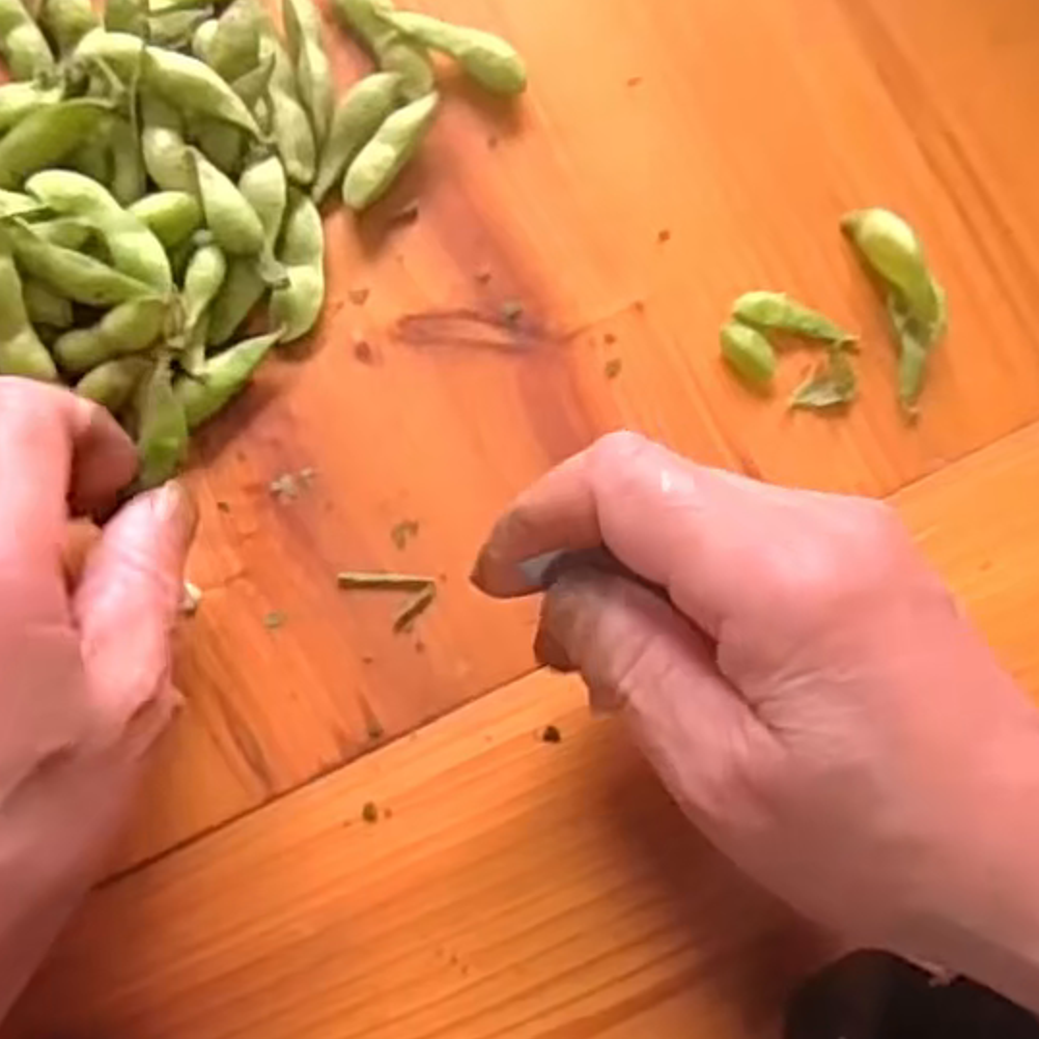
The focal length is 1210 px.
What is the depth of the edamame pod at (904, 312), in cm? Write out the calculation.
Edge pixels: (852, 211), (919, 410)
Real size ≈ 5.5 cm
Size in the image = √((919 - 852)² + (410 - 211)²) = 210 px
Distance = focal length · real size / size in the image = 1210 · 5.5 / 210 = 31.7 cm
